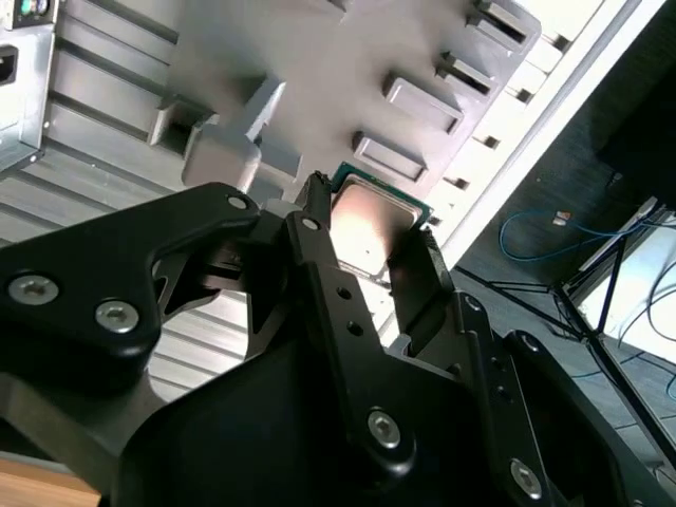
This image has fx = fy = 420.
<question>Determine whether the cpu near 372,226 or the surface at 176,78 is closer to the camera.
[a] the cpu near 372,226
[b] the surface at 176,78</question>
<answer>a</answer>
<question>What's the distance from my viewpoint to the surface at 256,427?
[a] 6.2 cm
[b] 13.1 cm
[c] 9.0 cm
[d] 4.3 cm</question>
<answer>a</answer>
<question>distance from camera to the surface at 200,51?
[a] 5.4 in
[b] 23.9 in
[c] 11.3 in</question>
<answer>c</answer>
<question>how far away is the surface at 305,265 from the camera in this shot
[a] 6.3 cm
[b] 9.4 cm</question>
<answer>b</answer>
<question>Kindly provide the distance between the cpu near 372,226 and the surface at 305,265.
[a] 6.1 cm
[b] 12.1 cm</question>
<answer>a</answer>
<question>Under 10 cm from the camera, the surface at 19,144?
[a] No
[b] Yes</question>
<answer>a</answer>
